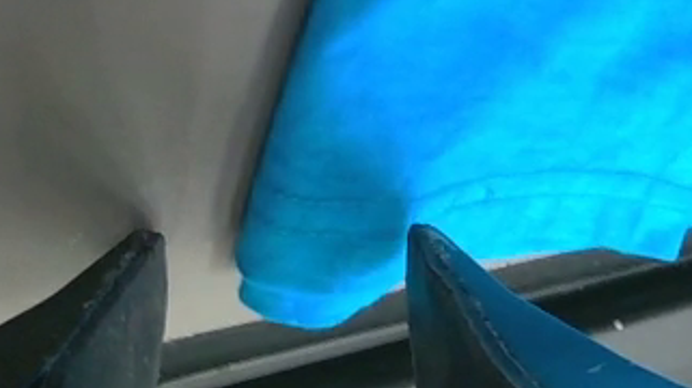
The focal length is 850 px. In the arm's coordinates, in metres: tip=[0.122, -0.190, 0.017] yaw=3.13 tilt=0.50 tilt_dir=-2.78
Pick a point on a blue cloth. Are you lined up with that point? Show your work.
Blue cloth: pixel (637, 3)
Spot straight below the gripper: (275, 238)
Gap right in the image ≈ 0.075 m
Gap up in the image ≈ 0.029 m
Image right, in the arm's axes = (cos(yaw), sin(yaw)) = (cos(3.13), sin(3.13)) = (-1.000, 0.012)
Image up, in the arm's axes = (-sin(yaw), cos(yaw)) = (-0.012, -1.000)
Move = gap right * image right + gap up * image up = 0.075 * (-1.000, 0.012) + 0.029 * (-0.012, -1.000) = (-0.075, -0.028) m
New position = tip + move = (0.122, -0.190) + (-0.075, -0.028) = (0.047, -0.218) m
Distance to move = sqrt((-0.075)^2 + (-0.028)^2) = 0.080 m
Lined up (within 0.02 m)? 0.080 >= 0.02, so no
